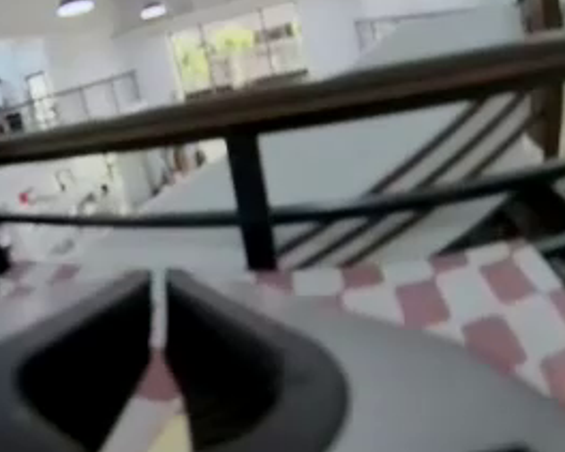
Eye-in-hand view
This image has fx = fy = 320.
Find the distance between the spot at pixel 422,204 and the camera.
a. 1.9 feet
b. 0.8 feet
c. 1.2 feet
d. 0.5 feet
a. 1.9 feet
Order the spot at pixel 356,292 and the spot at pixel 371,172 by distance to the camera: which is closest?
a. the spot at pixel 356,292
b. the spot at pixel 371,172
a. the spot at pixel 356,292
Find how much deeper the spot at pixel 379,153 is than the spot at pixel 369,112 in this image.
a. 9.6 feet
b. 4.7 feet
b. 4.7 feet
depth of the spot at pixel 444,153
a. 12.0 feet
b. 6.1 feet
b. 6.1 feet
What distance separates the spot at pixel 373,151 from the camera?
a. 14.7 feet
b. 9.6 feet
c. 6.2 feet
c. 6.2 feet
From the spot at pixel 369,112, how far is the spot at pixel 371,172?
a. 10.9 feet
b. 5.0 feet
b. 5.0 feet
